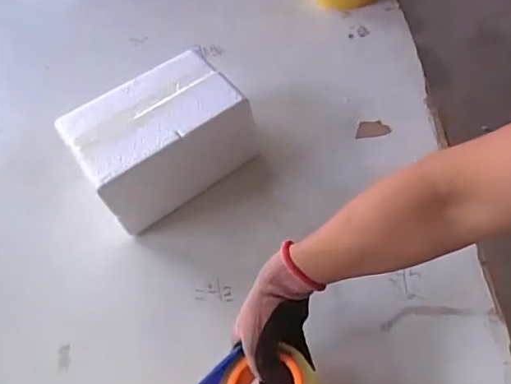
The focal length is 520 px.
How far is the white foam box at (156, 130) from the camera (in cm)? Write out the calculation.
Edges: (90, 183), (237, 88)
Physical size ≈ 24.5 cm
Size in pixels = √((237 − 90)² + (183 − 88)²) = 175 px
Depth = focal length × physical size ÷ size in pixels = 520 × 24.5 ÷ 175 = 72.8 cm
